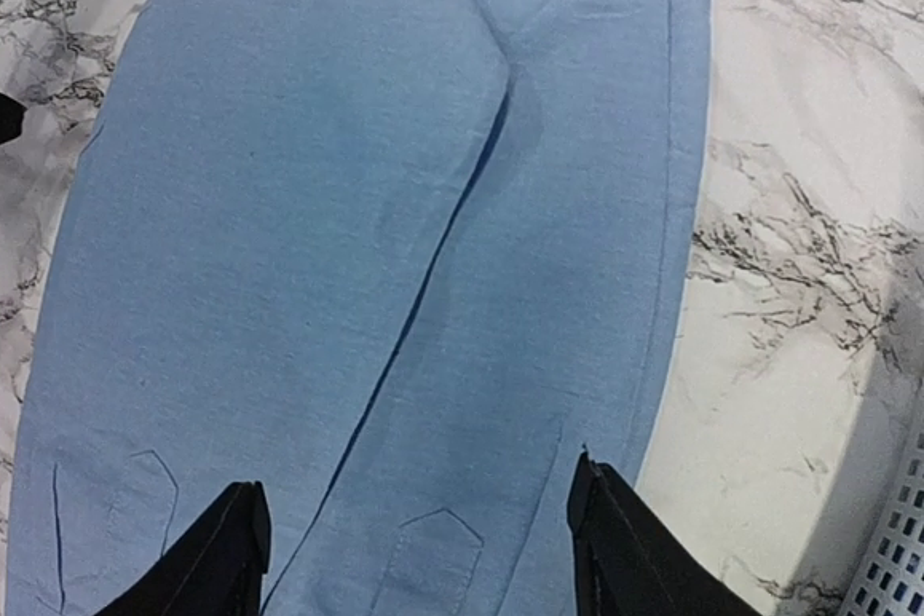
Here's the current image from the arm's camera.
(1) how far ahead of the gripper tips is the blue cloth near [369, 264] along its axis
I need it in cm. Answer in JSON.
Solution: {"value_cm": 11.1}
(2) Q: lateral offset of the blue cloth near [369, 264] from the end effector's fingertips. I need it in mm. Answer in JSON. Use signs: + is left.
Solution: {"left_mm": 11}
